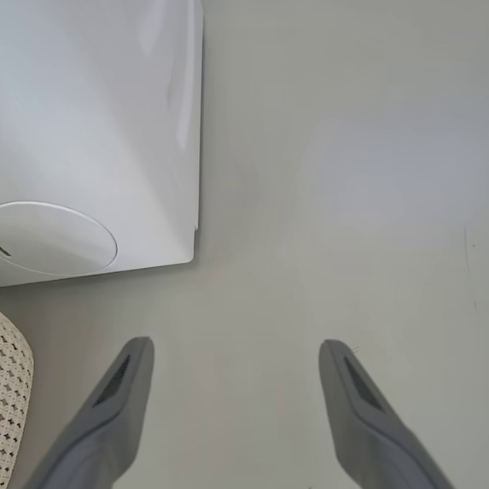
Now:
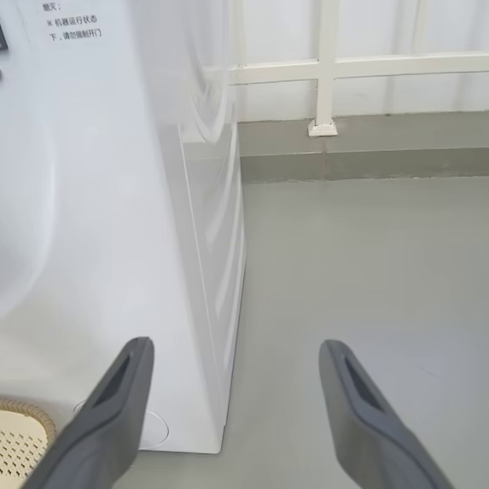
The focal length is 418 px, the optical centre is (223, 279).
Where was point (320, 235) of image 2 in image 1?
out of view
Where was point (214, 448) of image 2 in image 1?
[185, 257]
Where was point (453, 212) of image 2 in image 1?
out of view
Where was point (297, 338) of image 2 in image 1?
[282, 109]
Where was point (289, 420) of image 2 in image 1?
[280, 210]
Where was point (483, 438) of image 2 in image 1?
out of view
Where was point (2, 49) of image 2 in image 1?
out of view
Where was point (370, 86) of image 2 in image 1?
out of view
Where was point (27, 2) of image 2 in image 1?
out of view
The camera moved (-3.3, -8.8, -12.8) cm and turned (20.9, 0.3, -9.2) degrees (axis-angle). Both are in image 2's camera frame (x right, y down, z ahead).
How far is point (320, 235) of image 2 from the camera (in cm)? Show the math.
In image 1: out of view, so can't triangulate
Depth ~ 81.8 cm
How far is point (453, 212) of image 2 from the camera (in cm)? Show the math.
In image 1: out of view, so can't triangulate
Depth ~ 82.6 cm
